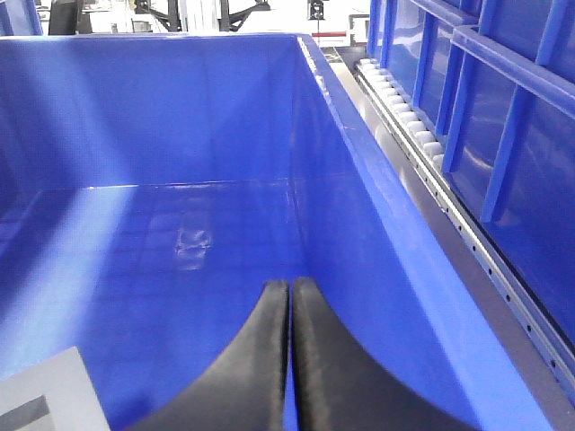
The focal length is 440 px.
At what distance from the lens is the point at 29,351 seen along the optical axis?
1.088 feet

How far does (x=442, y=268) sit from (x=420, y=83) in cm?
57.5

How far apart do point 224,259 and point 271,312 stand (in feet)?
1.082

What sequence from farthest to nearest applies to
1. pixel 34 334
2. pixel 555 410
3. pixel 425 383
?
pixel 34 334 > pixel 555 410 > pixel 425 383

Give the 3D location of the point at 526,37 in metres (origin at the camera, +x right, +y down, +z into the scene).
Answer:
(0.200, -0.137, 0.376)

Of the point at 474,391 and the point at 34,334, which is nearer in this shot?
the point at 474,391

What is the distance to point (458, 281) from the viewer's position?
16.4 cm

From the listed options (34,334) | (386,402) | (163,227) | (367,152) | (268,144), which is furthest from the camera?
(268,144)

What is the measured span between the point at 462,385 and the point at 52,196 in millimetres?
496

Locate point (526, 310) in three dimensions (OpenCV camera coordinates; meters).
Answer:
(0.202, 0.092, 0.381)

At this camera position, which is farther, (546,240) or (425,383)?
(546,240)

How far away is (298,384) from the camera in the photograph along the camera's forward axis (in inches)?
3.48

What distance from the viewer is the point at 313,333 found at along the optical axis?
0.088m

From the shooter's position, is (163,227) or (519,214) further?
(163,227)

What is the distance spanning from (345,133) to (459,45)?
27.3 cm

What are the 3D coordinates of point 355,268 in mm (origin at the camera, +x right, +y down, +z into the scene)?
(38, 37, 247)

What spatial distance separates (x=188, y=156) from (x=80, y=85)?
0.129 metres

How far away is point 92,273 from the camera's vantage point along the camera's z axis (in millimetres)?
402

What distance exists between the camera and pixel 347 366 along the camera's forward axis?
0.250 feet

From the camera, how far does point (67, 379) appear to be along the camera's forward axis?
0.223 meters

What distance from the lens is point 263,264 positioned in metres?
0.414

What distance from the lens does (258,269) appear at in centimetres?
40.7

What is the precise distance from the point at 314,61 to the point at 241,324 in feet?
0.758
